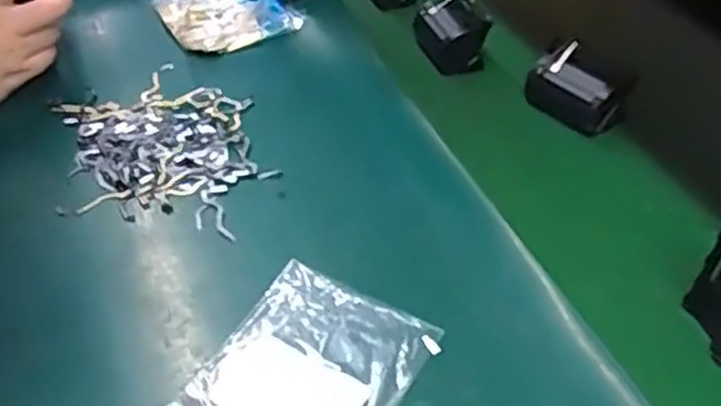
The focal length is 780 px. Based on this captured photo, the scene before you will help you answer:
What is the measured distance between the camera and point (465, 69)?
64.1 cm

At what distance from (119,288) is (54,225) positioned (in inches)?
3.11

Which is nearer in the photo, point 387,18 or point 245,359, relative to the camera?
point 245,359

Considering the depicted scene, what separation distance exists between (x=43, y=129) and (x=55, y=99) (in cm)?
2.9

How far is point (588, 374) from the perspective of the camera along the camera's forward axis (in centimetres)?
41.0

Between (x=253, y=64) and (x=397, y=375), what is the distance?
1.091ft

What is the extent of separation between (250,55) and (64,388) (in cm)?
34.8

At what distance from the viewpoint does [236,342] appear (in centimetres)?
42.7

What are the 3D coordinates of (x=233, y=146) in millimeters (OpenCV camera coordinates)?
(-92, -41, 552)

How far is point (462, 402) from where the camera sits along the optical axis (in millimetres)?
405

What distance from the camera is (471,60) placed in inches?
25.22

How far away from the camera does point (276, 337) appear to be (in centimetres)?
43.2

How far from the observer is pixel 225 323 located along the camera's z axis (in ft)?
1.439

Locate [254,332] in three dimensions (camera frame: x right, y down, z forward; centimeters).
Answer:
(-6.0, 7.2, 43.3)

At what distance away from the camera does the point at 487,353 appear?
0.425 metres

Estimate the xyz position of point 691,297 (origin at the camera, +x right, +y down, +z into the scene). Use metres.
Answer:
(0.185, 0.053, 0.466)

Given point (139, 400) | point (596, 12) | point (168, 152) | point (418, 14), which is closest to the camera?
point (139, 400)

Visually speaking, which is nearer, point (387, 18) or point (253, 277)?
point (253, 277)

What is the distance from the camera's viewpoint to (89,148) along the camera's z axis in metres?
0.553

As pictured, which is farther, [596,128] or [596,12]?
[596,12]

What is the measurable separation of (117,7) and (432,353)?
0.510 metres

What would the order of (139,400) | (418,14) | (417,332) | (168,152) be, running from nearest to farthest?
(139,400) < (417,332) < (168,152) < (418,14)

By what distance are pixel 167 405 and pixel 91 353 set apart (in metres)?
0.060
